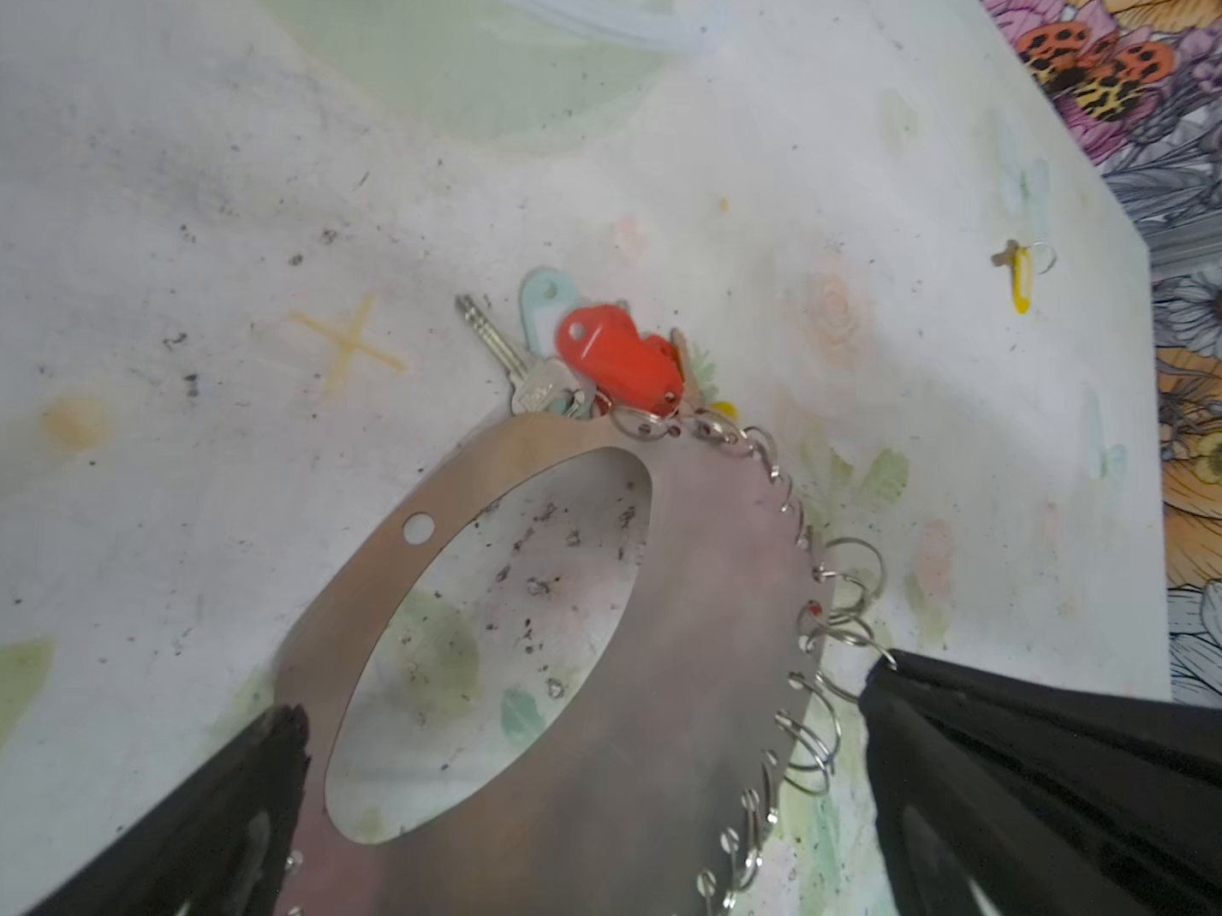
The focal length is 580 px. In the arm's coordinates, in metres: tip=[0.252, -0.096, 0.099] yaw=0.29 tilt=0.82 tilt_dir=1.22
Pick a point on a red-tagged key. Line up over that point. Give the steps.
Red-tagged key: pixel (622, 360)
Spot straight below the gripper: (413, 642)
Error right in the picture: about 0.070 m
Error up in the picture: about 0.087 m
Picture right, in the arm's axes = (cos(yaw), sin(yaw)) = (cos(0.29), sin(0.29)) = (0.958, 0.286)
Picture up, in the arm's axes = (-sin(yaw), cos(yaw)) = (-0.286, 0.958)
Move = error right * picture right + error up * picture up = 0.070 * (0.958, 0.286) + 0.087 * (-0.286, 0.958) = (0.042, 0.103) m
New position = tip + move = (0.252, -0.096) + (0.042, 0.103) = (0.294, 0.007) m
Length of the move = sqrt(0.042^2 + 0.103^2) = 0.111 m
Lined up already (within 0.02 m)? 0.111 >= 0.02, so no
